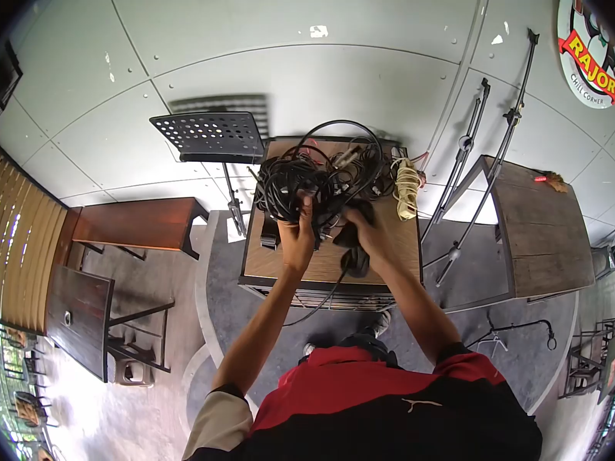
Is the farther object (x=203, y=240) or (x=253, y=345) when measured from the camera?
(x=203, y=240)

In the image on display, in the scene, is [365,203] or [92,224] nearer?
[365,203]

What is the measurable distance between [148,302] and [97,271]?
0.679 metres

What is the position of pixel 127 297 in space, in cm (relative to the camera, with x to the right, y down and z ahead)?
(-170.8, 61.2, 168.2)

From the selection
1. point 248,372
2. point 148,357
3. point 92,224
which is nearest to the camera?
point 248,372

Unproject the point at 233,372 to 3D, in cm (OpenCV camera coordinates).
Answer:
(-11.5, 21.7, 30.2)

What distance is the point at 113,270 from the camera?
1.745 metres

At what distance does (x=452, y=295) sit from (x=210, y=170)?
5.612 ft

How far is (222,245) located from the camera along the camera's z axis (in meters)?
1.623

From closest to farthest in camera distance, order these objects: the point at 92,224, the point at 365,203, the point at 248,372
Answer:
1. the point at 248,372
2. the point at 365,203
3. the point at 92,224

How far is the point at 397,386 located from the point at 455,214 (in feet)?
4.639

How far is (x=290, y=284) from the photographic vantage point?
0.378m

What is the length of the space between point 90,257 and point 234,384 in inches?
102.96

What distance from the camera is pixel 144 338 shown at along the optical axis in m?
1.578

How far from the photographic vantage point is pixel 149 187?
1473 mm

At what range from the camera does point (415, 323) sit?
347 mm

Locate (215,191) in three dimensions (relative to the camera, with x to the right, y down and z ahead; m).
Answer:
(-0.606, -0.263, 1.470)

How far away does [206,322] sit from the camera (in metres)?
1.366

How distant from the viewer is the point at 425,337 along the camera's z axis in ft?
1.117

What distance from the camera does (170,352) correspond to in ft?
4.882

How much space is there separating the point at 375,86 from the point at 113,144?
4.658ft

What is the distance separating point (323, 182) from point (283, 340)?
3.822ft
